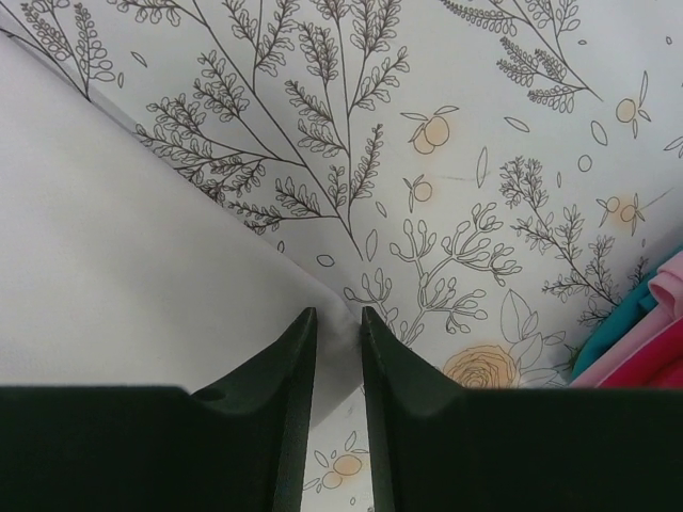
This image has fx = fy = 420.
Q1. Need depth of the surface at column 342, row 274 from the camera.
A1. Around 5.9 inches.

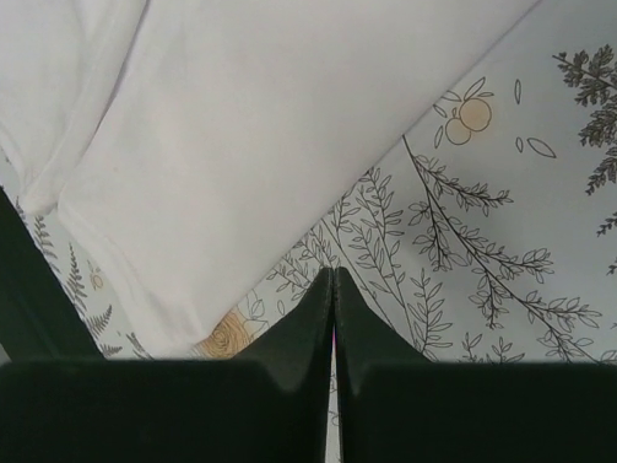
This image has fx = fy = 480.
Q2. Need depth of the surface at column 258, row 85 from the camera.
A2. Around 7.2 inches.

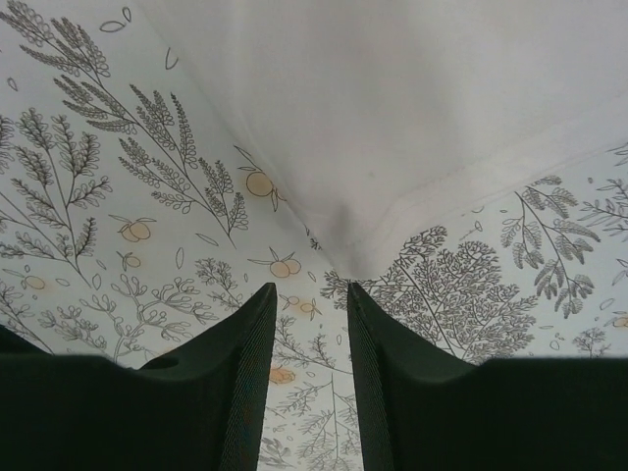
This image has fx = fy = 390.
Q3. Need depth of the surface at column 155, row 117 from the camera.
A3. Around 5.5 inches.

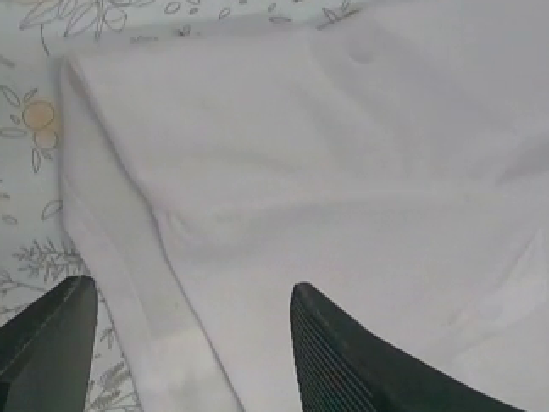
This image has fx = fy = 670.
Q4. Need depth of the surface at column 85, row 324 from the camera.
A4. Around 5.6 inches.

